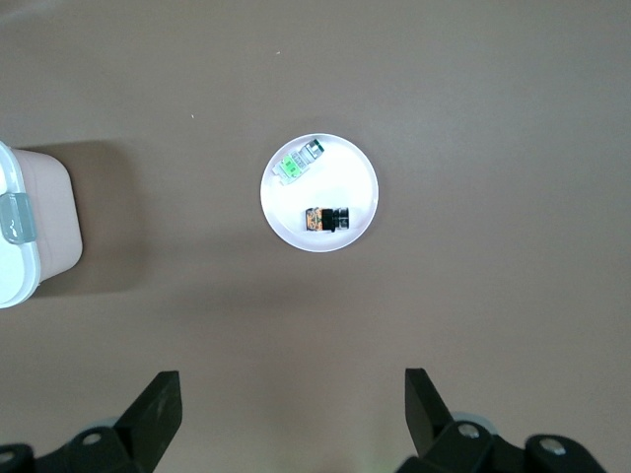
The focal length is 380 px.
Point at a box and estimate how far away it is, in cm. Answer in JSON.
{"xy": [27, 231], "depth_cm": 49.5}
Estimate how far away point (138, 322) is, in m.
0.670
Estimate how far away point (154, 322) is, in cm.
66.8
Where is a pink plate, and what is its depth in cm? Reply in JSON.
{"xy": [357, 176], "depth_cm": 60.4}
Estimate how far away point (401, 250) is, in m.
0.620
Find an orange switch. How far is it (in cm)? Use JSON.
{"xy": [326, 217], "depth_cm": 59.7}
